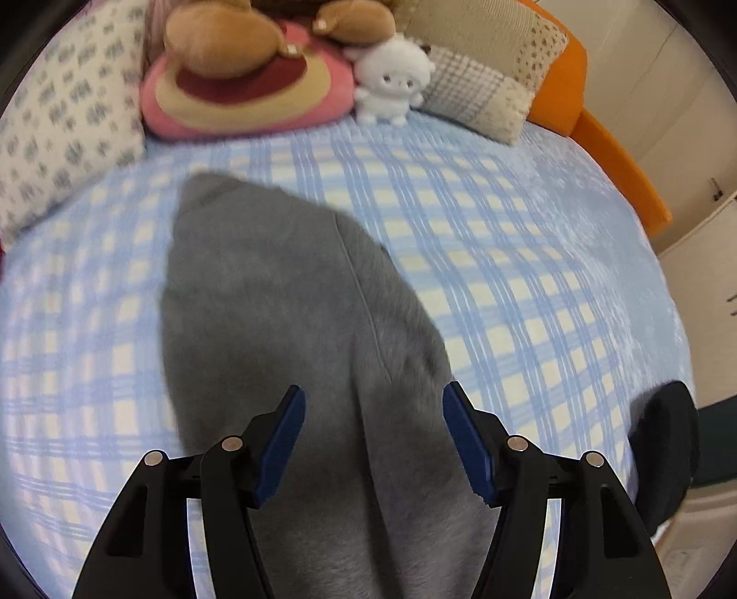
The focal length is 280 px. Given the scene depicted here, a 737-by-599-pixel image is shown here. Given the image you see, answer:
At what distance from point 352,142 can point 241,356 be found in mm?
333

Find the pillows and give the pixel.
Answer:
(60,134)

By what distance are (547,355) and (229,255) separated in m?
0.325

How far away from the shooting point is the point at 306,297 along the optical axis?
7.94 inches

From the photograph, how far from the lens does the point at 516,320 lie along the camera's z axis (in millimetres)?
280

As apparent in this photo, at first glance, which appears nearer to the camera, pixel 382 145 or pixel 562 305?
pixel 562 305

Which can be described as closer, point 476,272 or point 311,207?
point 311,207

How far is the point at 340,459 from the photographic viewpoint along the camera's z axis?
0.536ft

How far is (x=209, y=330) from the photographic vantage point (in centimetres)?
18.1

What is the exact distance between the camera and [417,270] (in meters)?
0.280

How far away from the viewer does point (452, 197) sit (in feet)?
1.142

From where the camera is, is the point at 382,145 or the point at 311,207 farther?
the point at 382,145

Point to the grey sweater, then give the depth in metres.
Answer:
(295, 332), 0.196 metres

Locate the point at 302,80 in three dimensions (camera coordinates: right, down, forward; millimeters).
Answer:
(-88, -307, 261)

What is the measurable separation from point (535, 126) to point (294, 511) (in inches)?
38.13

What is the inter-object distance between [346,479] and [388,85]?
483mm

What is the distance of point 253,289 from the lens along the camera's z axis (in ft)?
0.647

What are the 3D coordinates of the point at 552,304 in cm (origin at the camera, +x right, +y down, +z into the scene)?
(22.4, -1.9, 30.2)

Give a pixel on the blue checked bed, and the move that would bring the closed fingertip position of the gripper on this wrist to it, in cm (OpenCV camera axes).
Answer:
[530,286], offset (19.3, -7.5, 17.6)

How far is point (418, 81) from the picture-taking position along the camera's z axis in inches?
12.72
